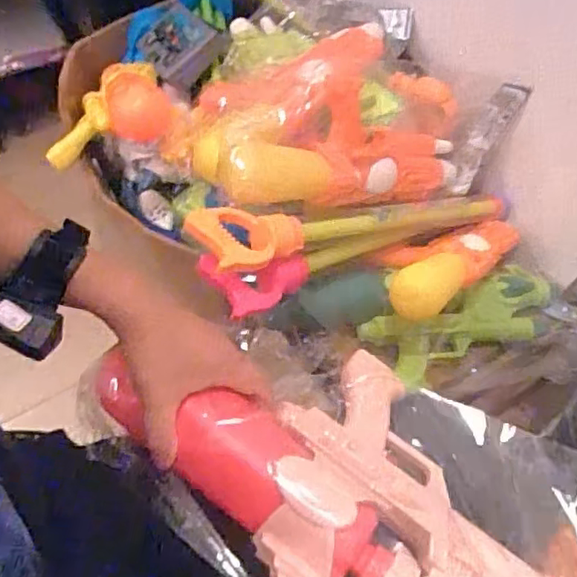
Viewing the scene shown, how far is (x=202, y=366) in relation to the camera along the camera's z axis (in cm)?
50.4

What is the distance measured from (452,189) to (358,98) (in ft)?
0.825

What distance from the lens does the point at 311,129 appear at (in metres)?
0.729

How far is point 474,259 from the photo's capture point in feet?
2.613

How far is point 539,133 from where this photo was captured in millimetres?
899

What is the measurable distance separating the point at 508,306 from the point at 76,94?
1.076m

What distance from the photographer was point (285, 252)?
0.696 m

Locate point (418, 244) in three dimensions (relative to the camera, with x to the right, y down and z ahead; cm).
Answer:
(19.9, -6.9, 89.2)

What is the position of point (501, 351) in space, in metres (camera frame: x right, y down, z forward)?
(0.316, 0.091, 0.871)

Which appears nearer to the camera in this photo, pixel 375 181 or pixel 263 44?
pixel 375 181

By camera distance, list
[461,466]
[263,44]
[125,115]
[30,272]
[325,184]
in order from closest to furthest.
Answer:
[30,272] < [461,466] < [325,184] < [125,115] < [263,44]

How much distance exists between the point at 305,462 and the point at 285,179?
14.13 inches

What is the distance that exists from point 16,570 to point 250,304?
1.332 feet

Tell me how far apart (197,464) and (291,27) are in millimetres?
753

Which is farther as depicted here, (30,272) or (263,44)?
(263,44)

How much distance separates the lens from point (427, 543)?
18.83 inches

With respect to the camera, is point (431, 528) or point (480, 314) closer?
point (431, 528)

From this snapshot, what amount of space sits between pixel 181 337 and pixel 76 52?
3.593ft

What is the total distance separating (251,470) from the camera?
0.471m

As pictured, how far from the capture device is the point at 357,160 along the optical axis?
2.486ft

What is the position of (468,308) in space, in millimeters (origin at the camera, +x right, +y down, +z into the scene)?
(266, 27, 863)

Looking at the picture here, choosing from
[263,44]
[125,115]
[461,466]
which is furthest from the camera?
[263,44]

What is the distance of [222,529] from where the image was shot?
1.585ft
